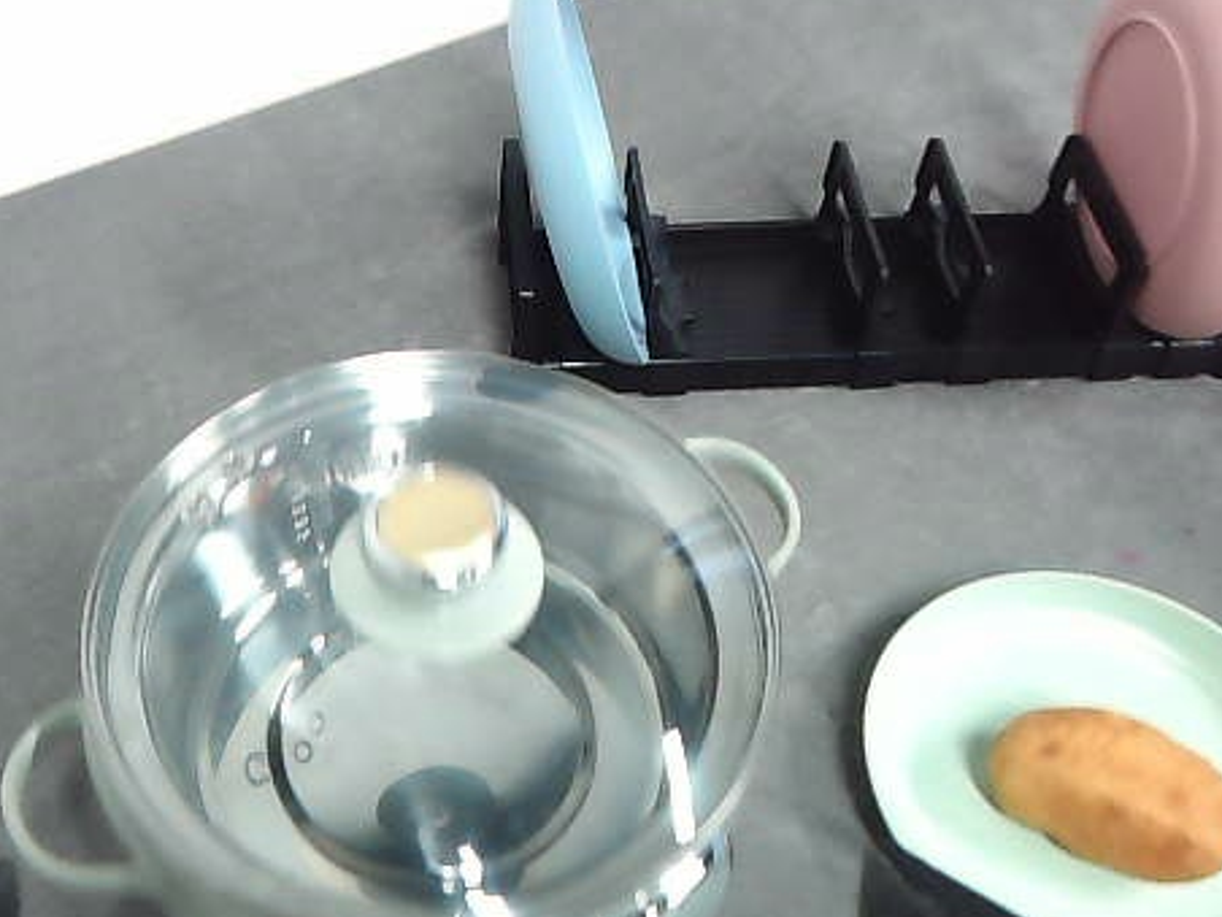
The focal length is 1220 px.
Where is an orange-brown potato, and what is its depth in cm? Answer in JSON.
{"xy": [1115, 793], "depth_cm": 49.2}
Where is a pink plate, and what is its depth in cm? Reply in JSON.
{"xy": [1180, 133], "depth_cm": 59.3}
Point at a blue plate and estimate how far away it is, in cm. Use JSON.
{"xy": [574, 142], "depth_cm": 52.4}
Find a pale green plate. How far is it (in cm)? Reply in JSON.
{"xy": [963, 685], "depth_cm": 57.7}
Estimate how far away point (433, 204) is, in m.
0.770
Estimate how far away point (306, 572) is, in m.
0.506
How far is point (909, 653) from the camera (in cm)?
57.1
